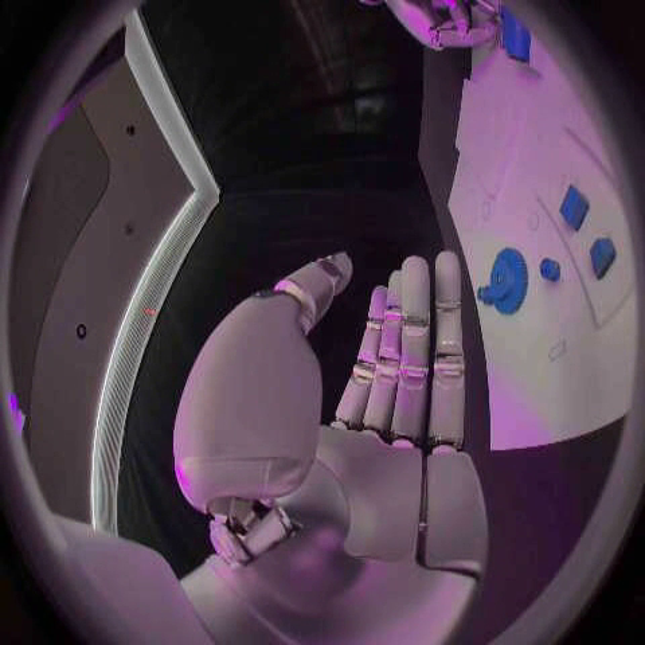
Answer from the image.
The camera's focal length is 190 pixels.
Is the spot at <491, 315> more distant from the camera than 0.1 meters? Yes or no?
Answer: yes
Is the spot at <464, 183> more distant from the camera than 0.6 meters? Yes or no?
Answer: no
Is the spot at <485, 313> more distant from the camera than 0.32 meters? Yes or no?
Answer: no
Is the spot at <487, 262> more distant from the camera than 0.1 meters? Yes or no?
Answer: yes
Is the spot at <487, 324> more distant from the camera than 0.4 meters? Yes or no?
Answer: no
